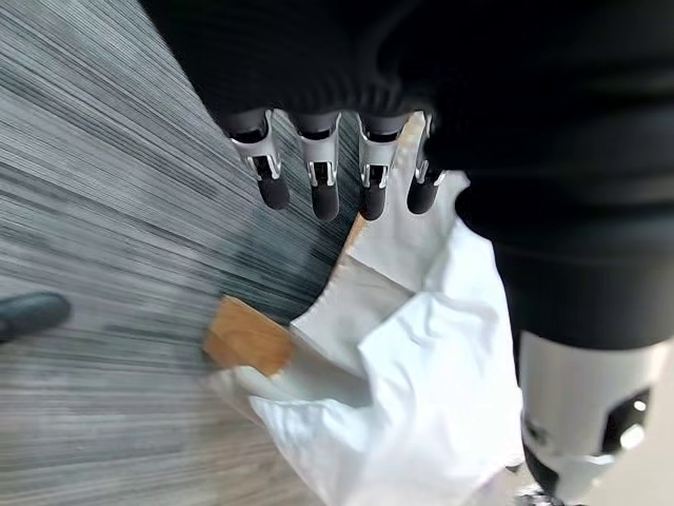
Judging by eye, point (489, 452) is 0.407 meters from the camera.
A straight line from point (46, 69) to point (377, 111) would be 0.636 meters long.
In camera coordinates, point (222, 197) has a depth of 0.700 meters.
